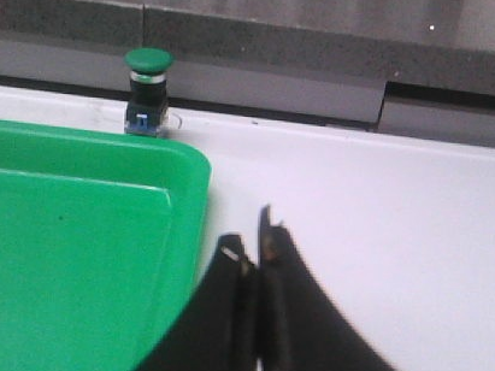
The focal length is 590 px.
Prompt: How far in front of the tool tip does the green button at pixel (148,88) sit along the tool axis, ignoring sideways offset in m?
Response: 0.346

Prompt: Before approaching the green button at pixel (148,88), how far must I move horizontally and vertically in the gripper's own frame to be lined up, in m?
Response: left by 0.081, down by 0.073

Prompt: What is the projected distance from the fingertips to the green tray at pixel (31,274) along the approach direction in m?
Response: 0.194

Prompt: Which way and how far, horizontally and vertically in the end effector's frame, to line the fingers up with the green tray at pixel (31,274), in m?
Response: left by 0.128, down by 0.137

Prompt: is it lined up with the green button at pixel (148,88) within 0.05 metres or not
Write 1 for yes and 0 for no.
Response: 0

